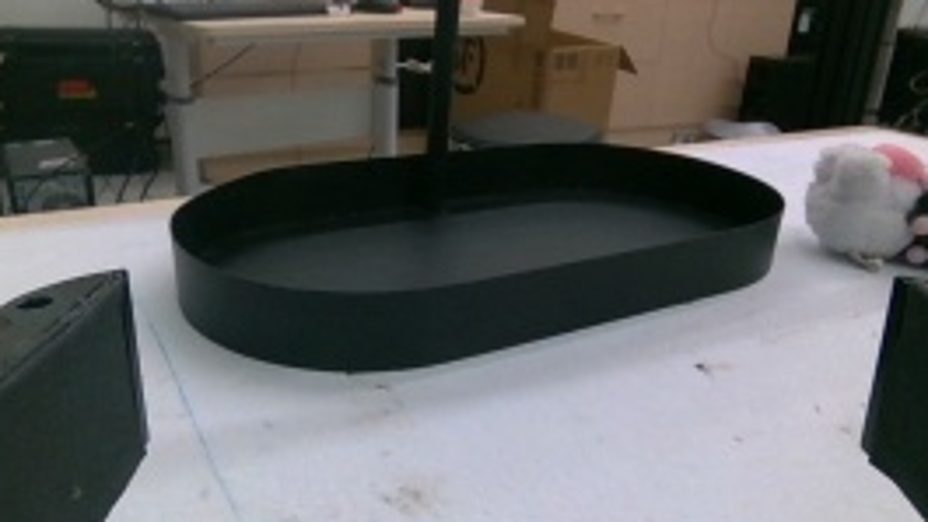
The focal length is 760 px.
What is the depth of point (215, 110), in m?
1.844
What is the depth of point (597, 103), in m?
2.416
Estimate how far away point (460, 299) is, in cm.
26.0
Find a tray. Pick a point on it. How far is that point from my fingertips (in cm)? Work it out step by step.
Where the fingertips would meet: at (492, 312), depth ~ 11.4 cm
Tray: at (386, 264), depth ~ 35.1 cm
Forward = object depth - fingertip depth = 35.1 - 11.4 = 23.7 cm
Right of the fingertips ~ -2.8 cm
Down from the fingertips ~ -0.6 cm
Straight-line distance = sqrt(forward**2 + right**2 + down**2) = sqrt(23.7**2 + (-2.8)**2 + (-0.6)**2) = 23.9 cm
